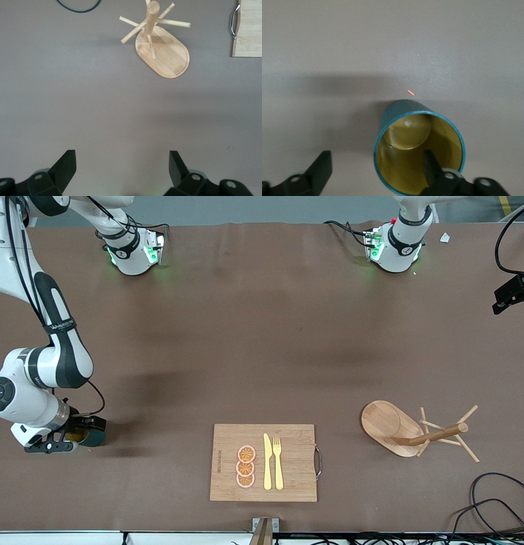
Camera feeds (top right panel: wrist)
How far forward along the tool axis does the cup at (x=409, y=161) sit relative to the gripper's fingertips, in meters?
0.043 m from the fingertips.
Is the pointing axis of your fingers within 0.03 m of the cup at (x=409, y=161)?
No
